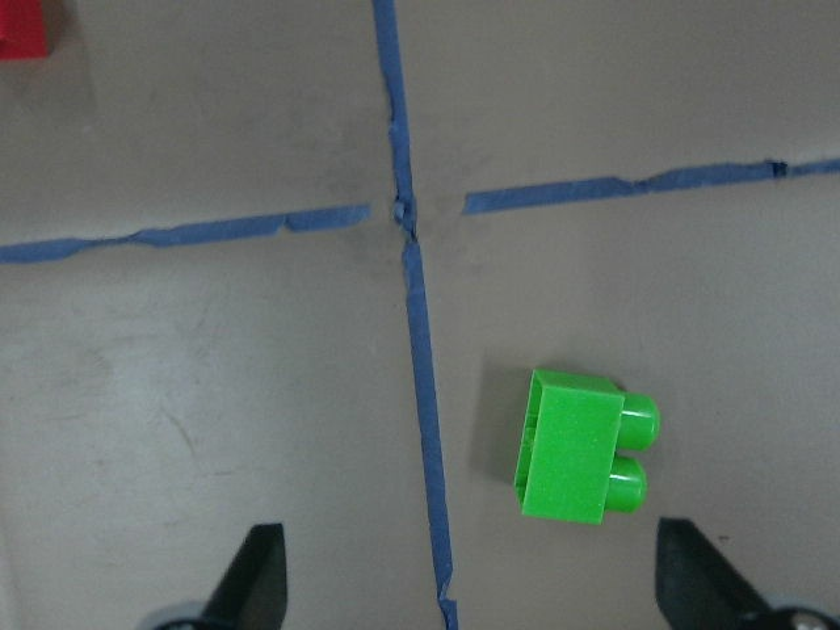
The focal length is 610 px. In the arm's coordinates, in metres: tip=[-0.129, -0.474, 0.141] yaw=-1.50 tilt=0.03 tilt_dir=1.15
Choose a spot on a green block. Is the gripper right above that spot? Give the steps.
Green block: pixel (572, 478)
Spot straight below the gripper: (456, 400)
Error right in the picture ≈ 0.052 m
Error up in the picture ≈ -0.030 m
Picture right, in the arm's axes = (cos(yaw), sin(yaw)) = (cos(-1.50), sin(-1.50)) = (0.071, -0.997)
Picture up, in the arm's axes = (-sin(yaw), cos(yaw)) = (0.997, 0.071)
Move = error right * picture right + error up * picture up = 0.052 * (0.071, -0.997) + (-0.030) * (0.997, 0.071) = (-0.026, -0.054) m
Goal = tip + move = (-0.129, -0.474) + (-0.026, -0.054) = (-0.155, -0.528) m
Length of the move = sqrt((-0.026)^2 + (-0.054)^2) = 0.060 m
Lined up (within 0.02 m)? 0.060 >= 0.02, so no
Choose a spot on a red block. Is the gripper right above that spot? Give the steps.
Red block: pixel (21, 22)
Spot straight below the gripper: (456, 400)
Error right in the picture ≈ -0.192 m
Error up in the picture ≈ 0.182 m
Picture right, in the arm's axes = (cos(yaw), sin(yaw)) = (cos(-1.50), sin(-1.50)) = (0.071, -0.997)
Picture up, in the arm's axes = (-sin(yaw), cos(yaw)) = (0.997, 0.071)
Move = error right * picture right + error up * picture up = -0.192 * (0.071, -0.997) + 0.182 * (0.997, 0.071) = (0.168, 0.204) m
Goal = tip + move = (-0.129, -0.474) + (0.168, 0.204) = (0.039, -0.270) m
Length of the move = sqrt(0.168^2 + 0.204^2) = 0.264 m
Lined up (within 0.02 m)? 0.264 >= 0.02, so no
